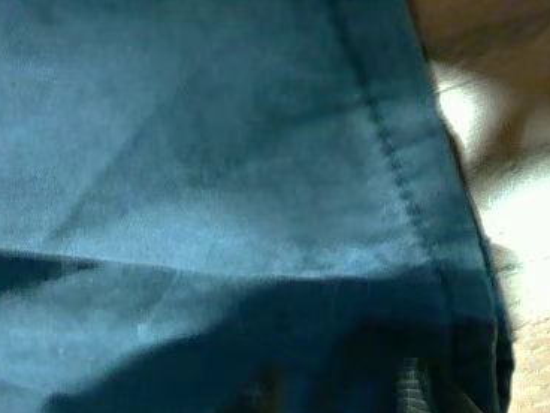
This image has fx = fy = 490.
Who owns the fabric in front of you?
I can't tell who owns the fabric from this photo.
Point (522, 96) to point (428, 259), how far in centimeters?
Approximately 4cm
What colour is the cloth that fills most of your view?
The cloth is blue, with a slightly teal tint.
Give me the depth of the spot at (389, 147). Use centimeters.
Approximately 9cm
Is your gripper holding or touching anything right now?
I can't tell, because the bottom of my view is too dark and blurry to show whether the gripper is touching the cloth.
Find out if point (159, 313) is farther than 20cm from the camera
No
Camera distance of point (21, 23) in centimeters?
Approximately 8cm
